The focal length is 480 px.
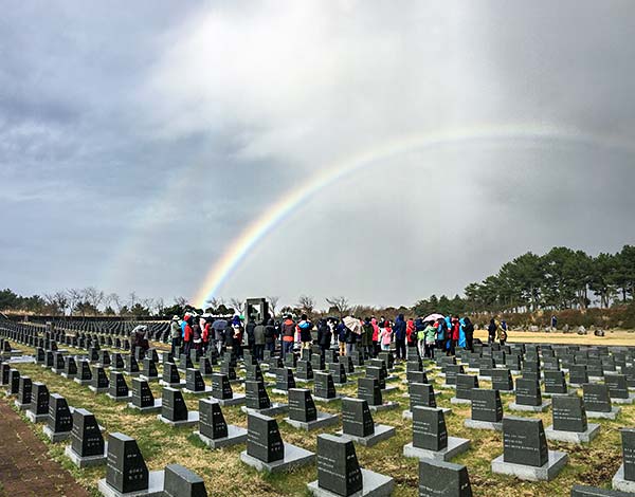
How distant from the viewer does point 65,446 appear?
8.09 metres

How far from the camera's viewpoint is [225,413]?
10438 millimetres

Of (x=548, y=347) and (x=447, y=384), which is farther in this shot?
(x=548, y=347)

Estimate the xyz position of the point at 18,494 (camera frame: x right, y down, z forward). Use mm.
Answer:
(-3865, 3181, 6180)

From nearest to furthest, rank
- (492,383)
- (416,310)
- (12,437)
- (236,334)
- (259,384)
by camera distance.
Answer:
(12,437) < (259,384) < (492,383) < (236,334) < (416,310)

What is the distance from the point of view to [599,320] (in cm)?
4278

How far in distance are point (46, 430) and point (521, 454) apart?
8.20 meters

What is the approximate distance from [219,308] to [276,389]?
32.7 metres

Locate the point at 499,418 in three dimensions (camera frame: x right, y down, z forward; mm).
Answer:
(3387, 3170, 8922)

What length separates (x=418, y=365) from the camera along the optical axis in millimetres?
14711

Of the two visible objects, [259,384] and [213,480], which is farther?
[259,384]

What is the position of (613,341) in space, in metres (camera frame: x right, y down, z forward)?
(19.45, 6.09, 31.44)

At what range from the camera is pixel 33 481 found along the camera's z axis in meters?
6.61

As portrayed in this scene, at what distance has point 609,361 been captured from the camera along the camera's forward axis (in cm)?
1598

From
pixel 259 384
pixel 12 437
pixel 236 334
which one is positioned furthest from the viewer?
pixel 236 334

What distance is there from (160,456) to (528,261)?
59.9m

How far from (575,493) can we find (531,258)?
201 feet

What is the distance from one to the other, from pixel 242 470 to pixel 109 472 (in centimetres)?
180

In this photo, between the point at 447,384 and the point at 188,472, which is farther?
the point at 447,384

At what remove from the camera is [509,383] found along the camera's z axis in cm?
1257

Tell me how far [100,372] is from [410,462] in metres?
9.46

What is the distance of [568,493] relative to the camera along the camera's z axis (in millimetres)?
5980

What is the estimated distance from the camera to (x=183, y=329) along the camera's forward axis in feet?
66.1
